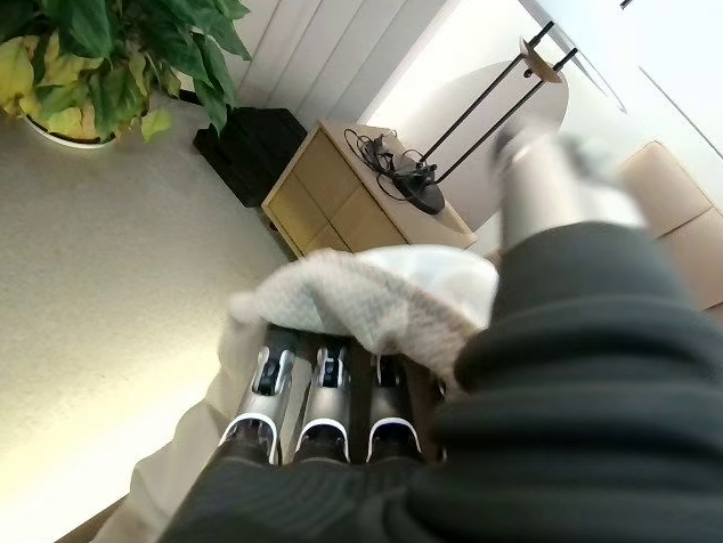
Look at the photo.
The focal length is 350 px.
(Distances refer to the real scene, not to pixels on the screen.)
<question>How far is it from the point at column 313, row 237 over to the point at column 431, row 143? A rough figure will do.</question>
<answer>Roughly 51 centimetres.</answer>
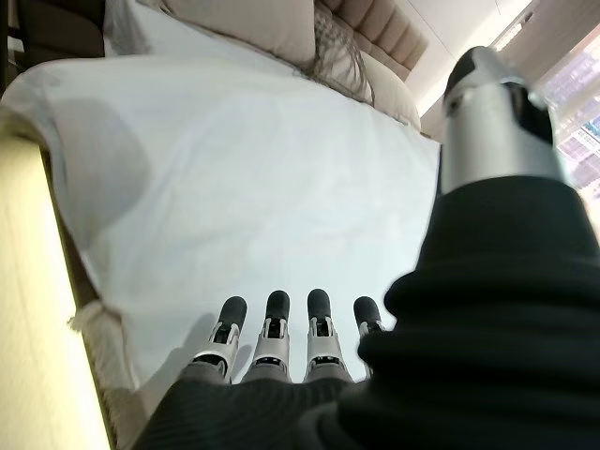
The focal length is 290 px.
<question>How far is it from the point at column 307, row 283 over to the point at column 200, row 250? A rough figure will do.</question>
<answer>Roughly 12 centimetres.</answer>
